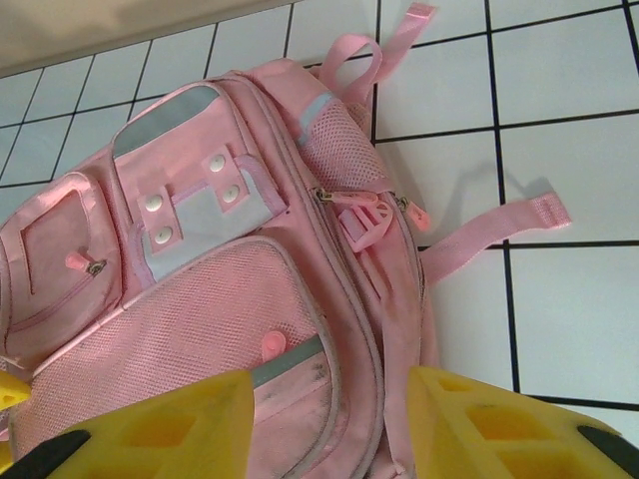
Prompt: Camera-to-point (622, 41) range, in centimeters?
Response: 30.1 centimetres from the camera.

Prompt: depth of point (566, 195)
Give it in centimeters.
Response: Somewhere near 27.7 centimetres.

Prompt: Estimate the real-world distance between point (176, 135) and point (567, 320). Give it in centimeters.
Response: The distance is about 32.2 centimetres.

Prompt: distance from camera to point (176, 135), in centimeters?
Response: The camera is 32.9 centimetres from point (176, 135).

